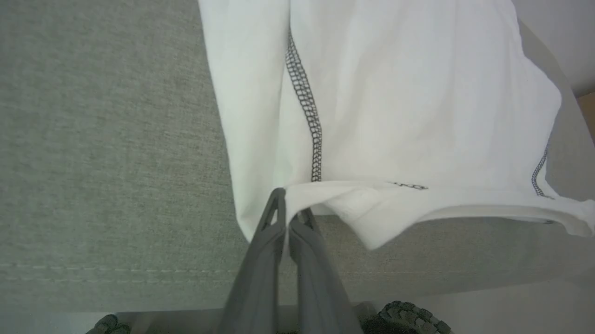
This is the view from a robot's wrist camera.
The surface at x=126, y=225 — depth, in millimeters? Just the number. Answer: 103
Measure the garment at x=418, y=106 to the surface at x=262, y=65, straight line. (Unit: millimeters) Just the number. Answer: 127
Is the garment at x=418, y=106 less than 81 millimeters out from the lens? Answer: no
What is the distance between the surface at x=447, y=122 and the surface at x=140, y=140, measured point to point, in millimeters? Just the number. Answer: 222
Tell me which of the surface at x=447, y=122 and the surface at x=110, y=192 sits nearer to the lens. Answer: surface at x=110, y=192
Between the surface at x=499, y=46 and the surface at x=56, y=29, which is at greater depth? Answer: surface at x=499, y=46
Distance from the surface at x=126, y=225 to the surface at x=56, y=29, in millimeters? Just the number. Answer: 92
